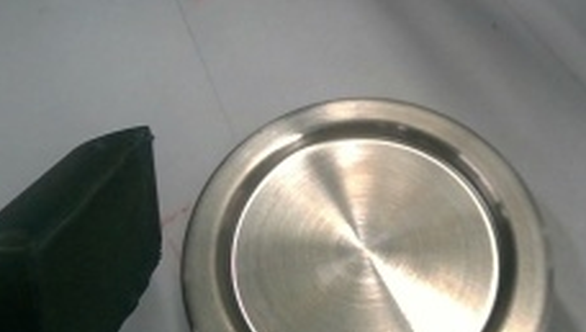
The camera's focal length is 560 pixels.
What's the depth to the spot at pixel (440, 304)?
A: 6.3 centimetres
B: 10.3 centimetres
B
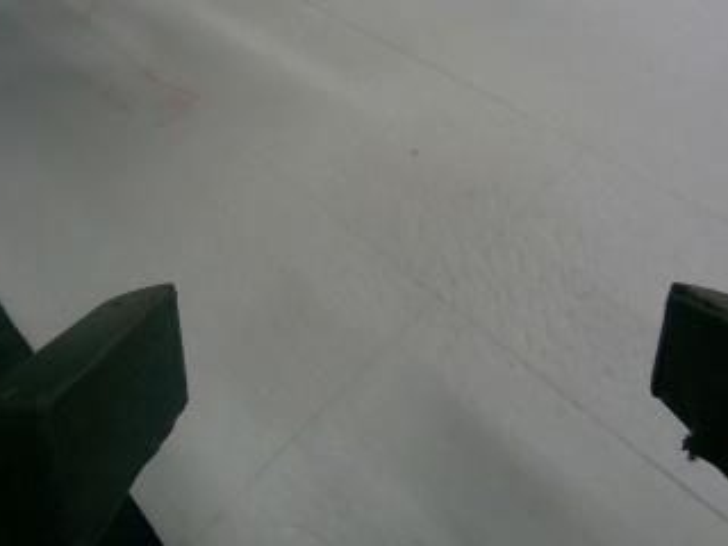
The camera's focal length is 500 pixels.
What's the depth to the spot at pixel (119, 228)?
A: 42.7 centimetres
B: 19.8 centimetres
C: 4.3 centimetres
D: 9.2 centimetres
B
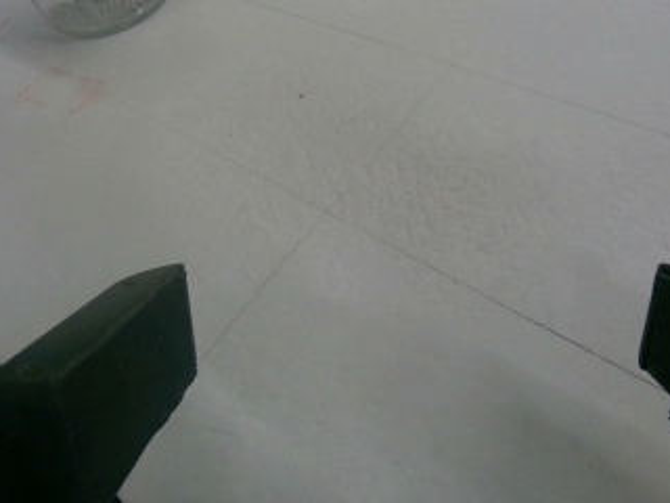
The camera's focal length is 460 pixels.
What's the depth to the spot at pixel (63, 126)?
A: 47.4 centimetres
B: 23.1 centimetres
B
